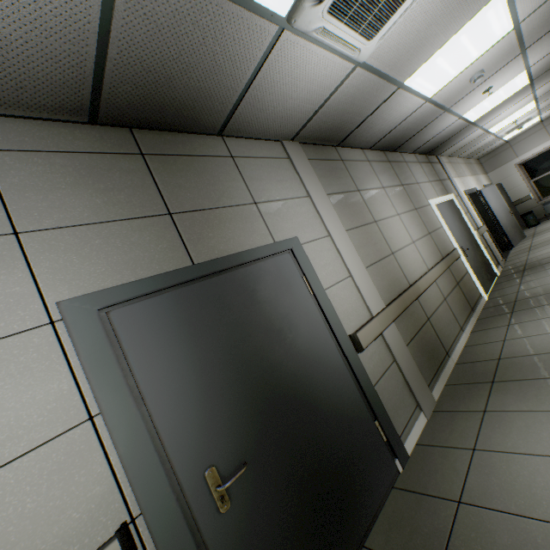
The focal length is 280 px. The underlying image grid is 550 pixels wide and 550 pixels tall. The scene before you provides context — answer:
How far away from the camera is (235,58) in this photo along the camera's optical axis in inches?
72.4

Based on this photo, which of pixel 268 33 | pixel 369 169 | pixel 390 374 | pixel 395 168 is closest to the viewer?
pixel 268 33

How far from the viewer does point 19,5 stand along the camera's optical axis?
1.14 metres

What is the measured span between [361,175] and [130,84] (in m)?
3.19

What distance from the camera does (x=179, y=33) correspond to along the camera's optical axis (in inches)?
60.2

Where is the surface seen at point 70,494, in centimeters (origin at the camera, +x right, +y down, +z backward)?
(-86, 92, -115)

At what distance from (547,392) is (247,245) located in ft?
9.40

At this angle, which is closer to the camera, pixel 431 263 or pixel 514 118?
pixel 431 263

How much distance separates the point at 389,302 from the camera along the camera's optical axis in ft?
10.3

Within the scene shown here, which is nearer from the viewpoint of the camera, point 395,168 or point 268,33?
point 268,33

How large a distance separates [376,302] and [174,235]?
7.14 ft

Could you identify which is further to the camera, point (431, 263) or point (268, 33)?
point (431, 263)

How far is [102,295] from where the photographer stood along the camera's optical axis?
1.47 meters

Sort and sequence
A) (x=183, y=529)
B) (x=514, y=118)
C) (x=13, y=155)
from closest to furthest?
(x=183, y=529) < (x=13, y=155) < (x=514, y=118)

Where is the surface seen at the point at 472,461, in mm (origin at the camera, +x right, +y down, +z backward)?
(1482, 1405, -2066)

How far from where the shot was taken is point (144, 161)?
1.96 metres

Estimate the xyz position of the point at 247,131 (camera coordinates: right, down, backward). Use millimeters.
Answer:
(-266, -1362, -2617)

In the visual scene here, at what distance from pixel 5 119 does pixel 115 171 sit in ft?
1.85

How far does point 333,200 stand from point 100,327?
8.96 ft

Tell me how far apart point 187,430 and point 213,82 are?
224 centimetres

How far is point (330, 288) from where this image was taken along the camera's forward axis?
2.65 metres

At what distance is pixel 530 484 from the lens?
5.65 feet

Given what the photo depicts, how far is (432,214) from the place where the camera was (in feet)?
17.3
